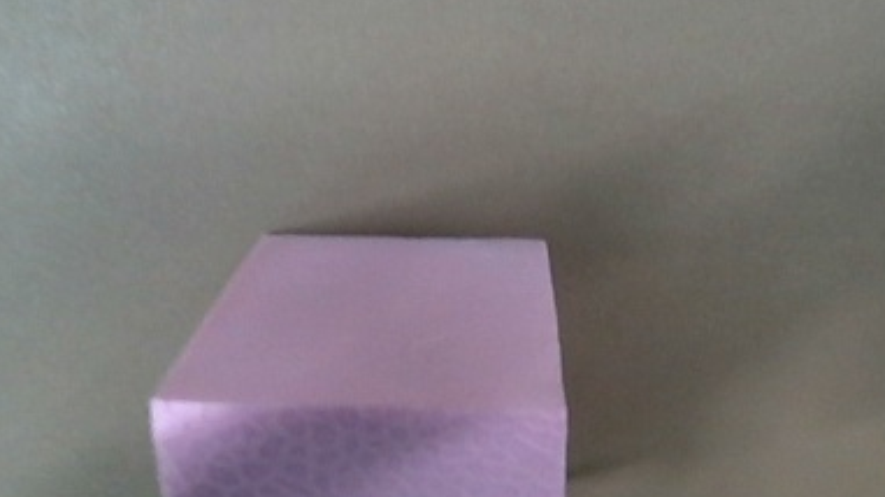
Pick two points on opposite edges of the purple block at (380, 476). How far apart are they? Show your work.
Real size ≈ 5.8 cm
Endpoints: (157, 473), (564, 480)
Apparent size = √((564 − 157)² + (480 − 473)²) = 407 px
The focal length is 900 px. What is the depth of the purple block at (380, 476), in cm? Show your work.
Depth = focal length × real size ÷ apparent size = 900 × 5.8 ÷ 407 = 12.8 cm
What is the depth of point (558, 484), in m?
0.13
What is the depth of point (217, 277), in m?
0.18
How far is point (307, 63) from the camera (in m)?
0.17
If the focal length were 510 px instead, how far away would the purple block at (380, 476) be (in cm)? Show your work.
Depth = focal length × real size ÷ apparent size = 510 × 5.8 ÷ 407 = 7.3 cm
